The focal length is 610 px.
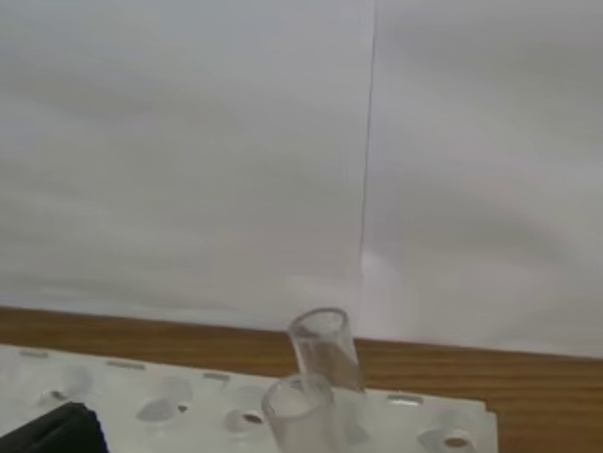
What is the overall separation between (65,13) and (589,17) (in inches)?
9.56

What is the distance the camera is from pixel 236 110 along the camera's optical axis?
1.034ft

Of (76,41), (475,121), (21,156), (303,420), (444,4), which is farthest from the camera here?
(21,156)

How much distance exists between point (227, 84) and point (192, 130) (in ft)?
0.106

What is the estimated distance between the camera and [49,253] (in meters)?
0.379

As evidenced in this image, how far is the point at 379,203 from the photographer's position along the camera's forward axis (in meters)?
0.323

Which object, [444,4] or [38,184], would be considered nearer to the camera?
[444,4]

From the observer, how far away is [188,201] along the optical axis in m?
0.345

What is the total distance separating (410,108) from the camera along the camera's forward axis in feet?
0.972

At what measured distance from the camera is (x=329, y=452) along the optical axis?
0.172 meters

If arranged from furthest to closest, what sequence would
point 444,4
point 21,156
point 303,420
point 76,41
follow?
point 21,156, point 76,41, point 444,4, point 303,420

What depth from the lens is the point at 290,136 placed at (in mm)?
316

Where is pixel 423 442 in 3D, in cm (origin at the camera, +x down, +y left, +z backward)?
(6.4, -3.7, -17.4)

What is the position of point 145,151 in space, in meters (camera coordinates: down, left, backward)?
(-0.039, 0.079, -0.336)

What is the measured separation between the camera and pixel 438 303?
0.343 metres

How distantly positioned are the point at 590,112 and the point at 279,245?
17.8 cm

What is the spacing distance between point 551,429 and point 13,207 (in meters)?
0.318

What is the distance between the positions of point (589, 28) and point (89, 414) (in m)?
0.260

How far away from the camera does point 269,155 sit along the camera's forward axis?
0.323 metres

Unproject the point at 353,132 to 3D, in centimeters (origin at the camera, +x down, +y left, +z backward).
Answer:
(-4.7, -2.7, -30.8)

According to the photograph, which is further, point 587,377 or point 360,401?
point 587,377

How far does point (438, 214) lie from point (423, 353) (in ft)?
0.284

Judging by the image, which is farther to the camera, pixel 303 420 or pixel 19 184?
pixel 19 184
